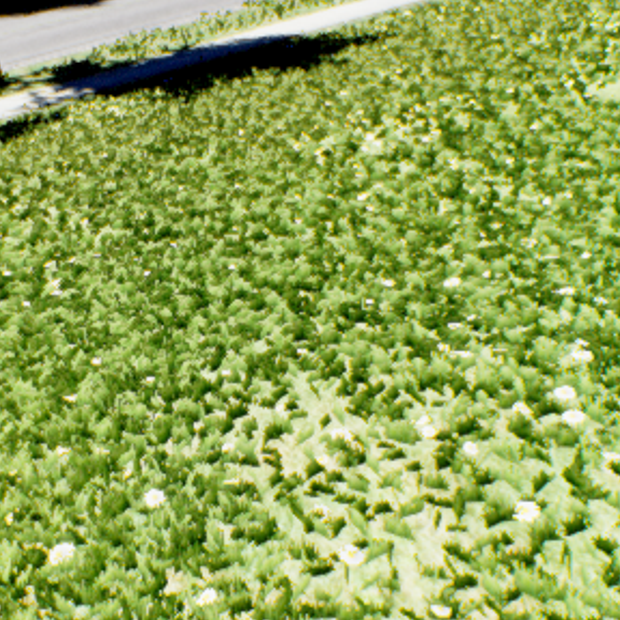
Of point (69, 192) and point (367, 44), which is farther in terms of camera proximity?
point (367, 44)

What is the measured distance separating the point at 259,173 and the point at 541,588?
4435 mm

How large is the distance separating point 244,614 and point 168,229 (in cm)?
333

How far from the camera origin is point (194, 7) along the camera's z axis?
54.5ft

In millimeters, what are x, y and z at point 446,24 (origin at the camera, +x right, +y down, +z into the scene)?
(2067, -4574, 11770)

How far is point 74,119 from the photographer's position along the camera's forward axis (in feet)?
31.8

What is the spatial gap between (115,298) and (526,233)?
2.48 metres

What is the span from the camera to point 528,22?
10.8 meters

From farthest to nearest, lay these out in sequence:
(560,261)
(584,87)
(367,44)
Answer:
(367,44)
(584,87)
(560,261)

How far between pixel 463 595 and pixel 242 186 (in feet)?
13.4

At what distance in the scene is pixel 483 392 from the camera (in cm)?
310

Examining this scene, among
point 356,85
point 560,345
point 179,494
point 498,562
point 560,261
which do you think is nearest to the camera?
point 498,562

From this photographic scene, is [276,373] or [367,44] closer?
[276,373]

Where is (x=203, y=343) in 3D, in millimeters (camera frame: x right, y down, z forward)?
(-579, 176, 3644)

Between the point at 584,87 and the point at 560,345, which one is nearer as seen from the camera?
the point at 560,345

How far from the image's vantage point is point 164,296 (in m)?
4.12

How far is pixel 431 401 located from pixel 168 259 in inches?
85.6

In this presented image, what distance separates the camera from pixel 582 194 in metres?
4.85

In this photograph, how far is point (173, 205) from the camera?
18.3 ft

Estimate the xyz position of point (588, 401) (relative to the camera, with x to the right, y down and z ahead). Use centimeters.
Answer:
(104, 35, 299)

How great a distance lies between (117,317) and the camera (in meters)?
3.95

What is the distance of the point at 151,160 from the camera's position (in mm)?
6979

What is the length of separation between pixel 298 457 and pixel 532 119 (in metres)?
4.61
